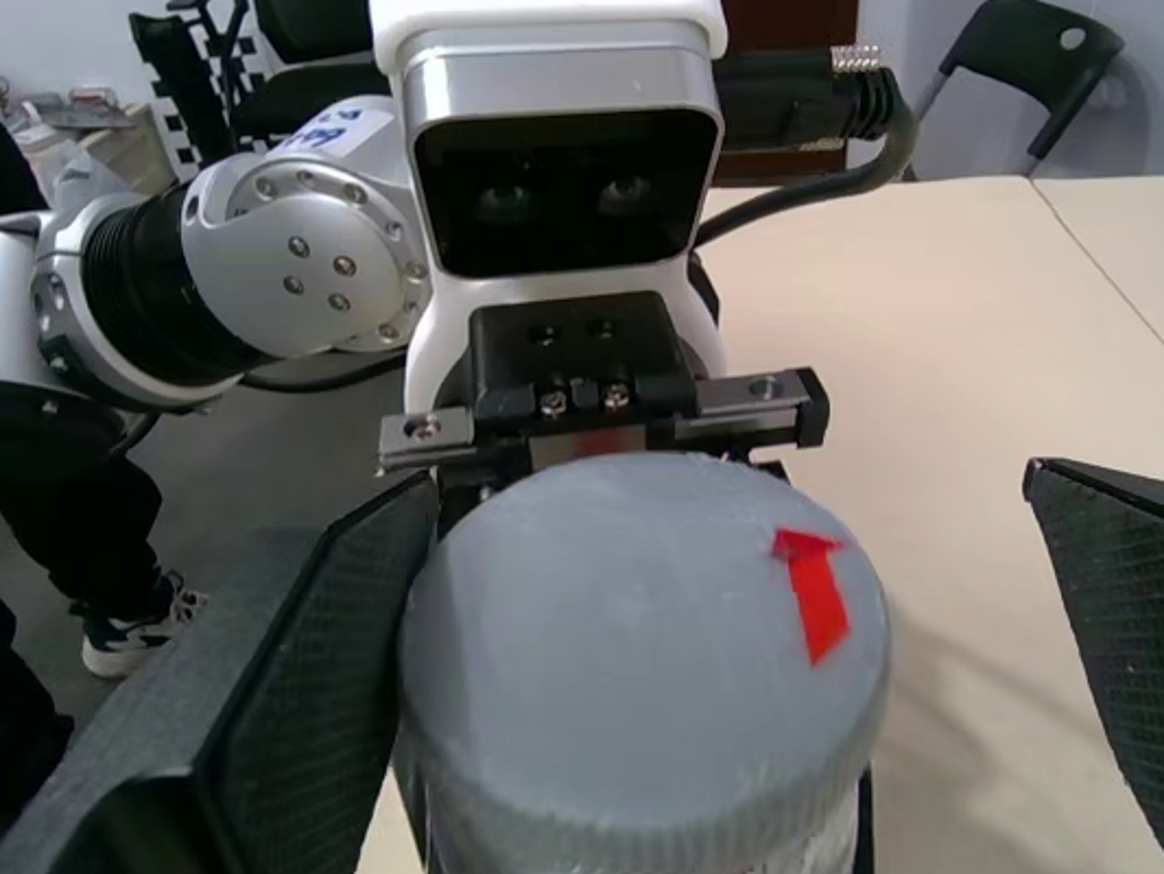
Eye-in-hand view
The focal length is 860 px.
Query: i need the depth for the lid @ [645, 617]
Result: around 3.2 inches
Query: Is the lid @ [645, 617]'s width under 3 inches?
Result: yep
